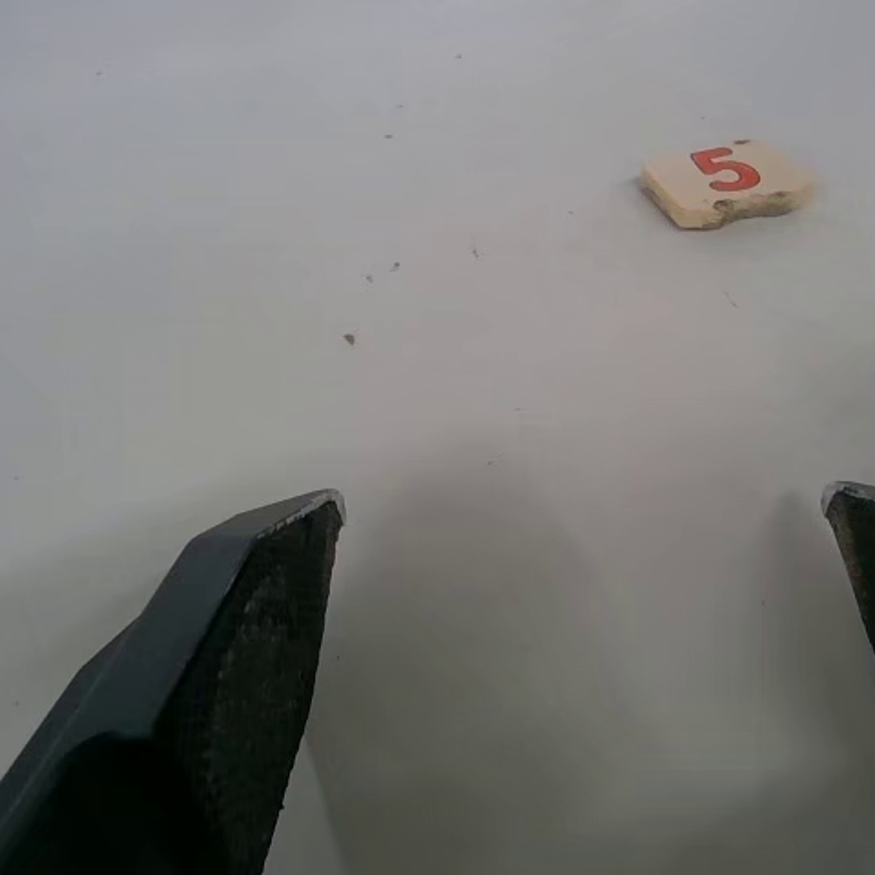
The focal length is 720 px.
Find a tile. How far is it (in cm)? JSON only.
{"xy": [720, 186], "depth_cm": 18.0}
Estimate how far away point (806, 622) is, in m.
0.102
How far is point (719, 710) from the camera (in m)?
0.094
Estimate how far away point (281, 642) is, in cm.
7.7
